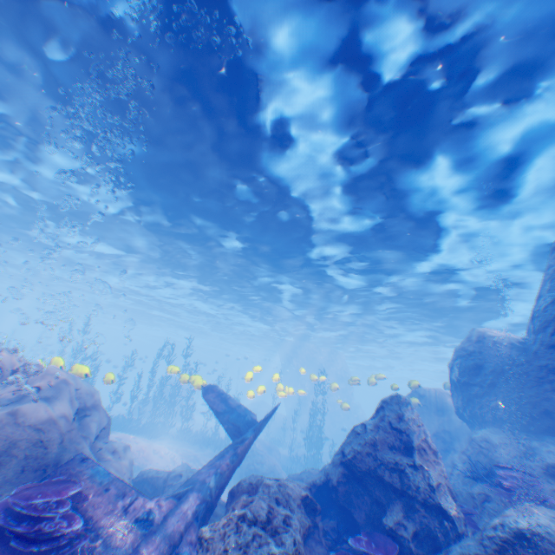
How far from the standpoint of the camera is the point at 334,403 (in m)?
38.5

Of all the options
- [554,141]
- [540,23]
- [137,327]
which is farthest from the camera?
[137,327]

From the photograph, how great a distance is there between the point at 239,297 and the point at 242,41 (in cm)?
2189

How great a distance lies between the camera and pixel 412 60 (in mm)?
7004

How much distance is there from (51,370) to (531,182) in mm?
16399

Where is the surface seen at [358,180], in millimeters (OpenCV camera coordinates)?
(3196, -3811, 10938)

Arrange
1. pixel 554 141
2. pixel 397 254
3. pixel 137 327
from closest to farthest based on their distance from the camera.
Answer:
pixel 554 141, pixel 397 254, pixel 137 327

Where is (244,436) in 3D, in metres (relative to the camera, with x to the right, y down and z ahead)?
(-1.03, 5.04, 8.80)

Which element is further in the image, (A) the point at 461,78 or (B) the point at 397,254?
(B) the point at 397,254

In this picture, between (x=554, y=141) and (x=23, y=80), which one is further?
(x=23, y=80)

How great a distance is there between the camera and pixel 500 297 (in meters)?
17.8

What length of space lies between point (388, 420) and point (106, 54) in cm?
1340

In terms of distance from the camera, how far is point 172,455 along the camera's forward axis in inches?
678

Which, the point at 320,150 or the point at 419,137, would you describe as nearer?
the point at 419,137

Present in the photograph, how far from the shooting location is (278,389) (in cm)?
1644

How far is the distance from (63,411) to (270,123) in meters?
10.3

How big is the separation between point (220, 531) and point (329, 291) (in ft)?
59.6

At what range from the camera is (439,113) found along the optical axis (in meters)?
8.06

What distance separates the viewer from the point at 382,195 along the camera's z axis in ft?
37.5

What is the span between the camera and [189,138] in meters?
10.5

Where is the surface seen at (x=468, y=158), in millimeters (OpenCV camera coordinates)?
(6347, -3958, 9211)

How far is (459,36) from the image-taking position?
6.43m

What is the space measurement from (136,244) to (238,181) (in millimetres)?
11815
